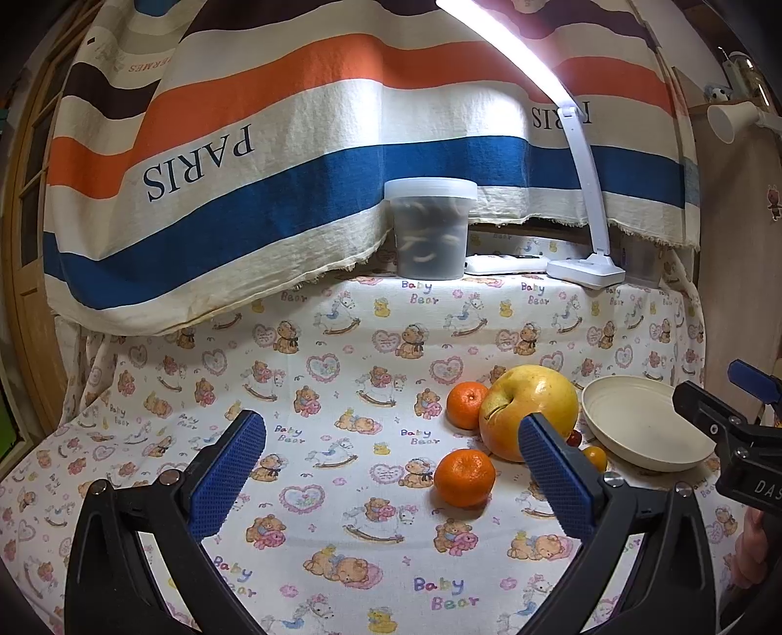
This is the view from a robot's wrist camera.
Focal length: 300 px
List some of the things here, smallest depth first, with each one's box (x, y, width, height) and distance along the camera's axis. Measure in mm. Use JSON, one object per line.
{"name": "small yellow fruit", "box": [582, 446, 26, 27], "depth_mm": 192}
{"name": "small yellow fruit", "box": [479, 365, 100, 97], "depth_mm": 219}
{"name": "plastic bucket with lid", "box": [385, 177, 93, 103], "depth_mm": 285}
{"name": "white power strip", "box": [465, 254, 84, 21], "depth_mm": 338}

